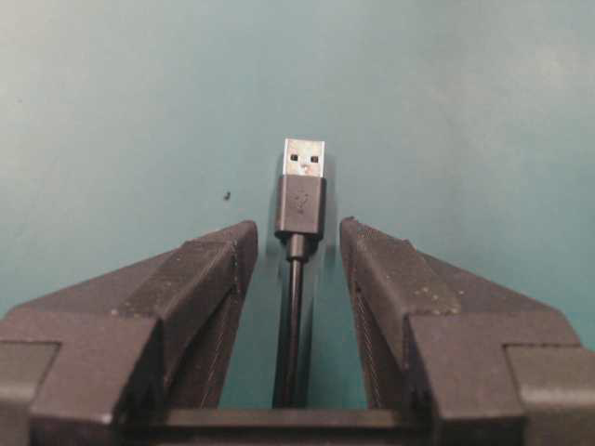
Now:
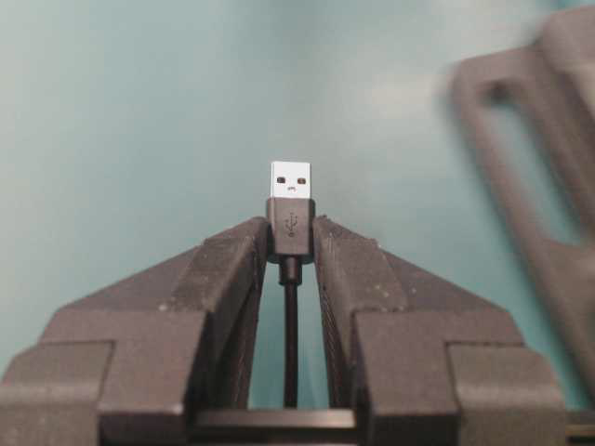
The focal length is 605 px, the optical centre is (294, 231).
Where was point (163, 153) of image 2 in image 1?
[340, 57]
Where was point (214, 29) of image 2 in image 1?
out of view
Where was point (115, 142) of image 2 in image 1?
[292, 33]
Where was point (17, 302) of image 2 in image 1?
[155, 186]
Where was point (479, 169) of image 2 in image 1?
out of view
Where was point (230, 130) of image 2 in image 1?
[422, 46]
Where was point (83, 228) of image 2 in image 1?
[237, 122]
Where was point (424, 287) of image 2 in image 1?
on the gripper
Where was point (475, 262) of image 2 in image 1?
out of view
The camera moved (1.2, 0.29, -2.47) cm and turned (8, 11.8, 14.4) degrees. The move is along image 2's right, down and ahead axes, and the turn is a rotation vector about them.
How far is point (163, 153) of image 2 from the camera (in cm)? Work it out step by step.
Same point in image 1: (340, 57)
Lens distortion: small
With the camera's turn undone = (340, 57) rotated by (-8, -11.8, -14.4) degrees = (183, 153)
Shift in x = 183 - 163 = 20 px
Pixels from centre = 183 - 294 = -111 px
Depth = (focal length · move right - pixels from centre · move ahead) / shift = (605 · 1.2 - (-111) · (-2.47)) / 20 = (726 - 274.17) / 20 = 451.83 / 20 = 22.6 cm
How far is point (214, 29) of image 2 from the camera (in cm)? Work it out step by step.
Same point in image 1: out of view, so can't triangulate
Depth by eye ≈ 25.7 cm
